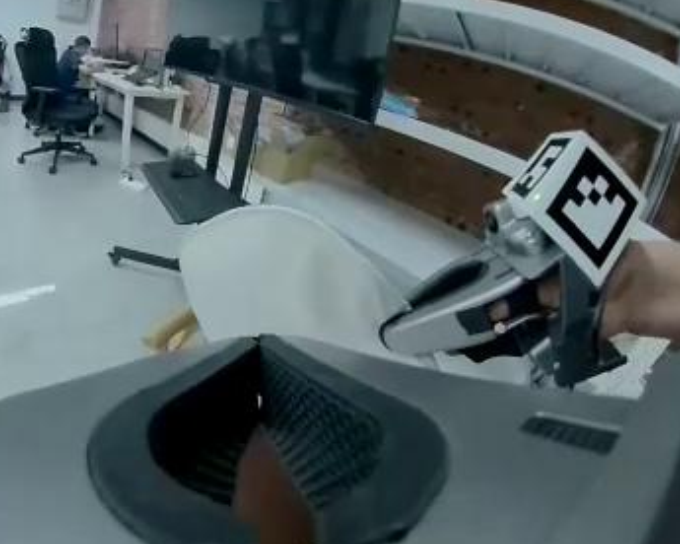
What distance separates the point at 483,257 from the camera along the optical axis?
220 millimetres

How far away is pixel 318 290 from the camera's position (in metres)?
0.206

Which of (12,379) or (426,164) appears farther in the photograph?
(426,164)

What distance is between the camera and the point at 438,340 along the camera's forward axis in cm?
19.6

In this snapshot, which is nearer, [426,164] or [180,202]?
[180,202]

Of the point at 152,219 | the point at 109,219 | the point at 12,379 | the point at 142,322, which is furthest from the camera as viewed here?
the point at 152,219

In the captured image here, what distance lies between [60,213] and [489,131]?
2488 mm

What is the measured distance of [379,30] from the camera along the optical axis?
1.200 ft

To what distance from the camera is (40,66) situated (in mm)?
1185

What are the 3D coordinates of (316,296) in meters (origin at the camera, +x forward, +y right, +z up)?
(0.205, -0.015, -0.017)

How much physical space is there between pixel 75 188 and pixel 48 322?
1314 millimetres

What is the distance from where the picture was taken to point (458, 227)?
160.1 cm

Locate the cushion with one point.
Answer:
[290, 276]

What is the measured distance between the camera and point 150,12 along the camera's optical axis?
2.081 m

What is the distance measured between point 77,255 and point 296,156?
4.063 feet

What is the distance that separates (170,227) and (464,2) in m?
1.884

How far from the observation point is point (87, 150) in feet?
6.609

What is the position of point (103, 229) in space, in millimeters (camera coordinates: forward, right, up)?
(1386, -1372, 189)
